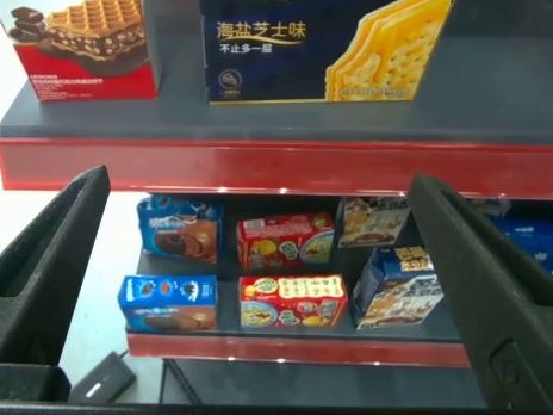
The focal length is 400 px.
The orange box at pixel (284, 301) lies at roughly 55cm from the camera.
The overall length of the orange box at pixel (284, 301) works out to 15cm.
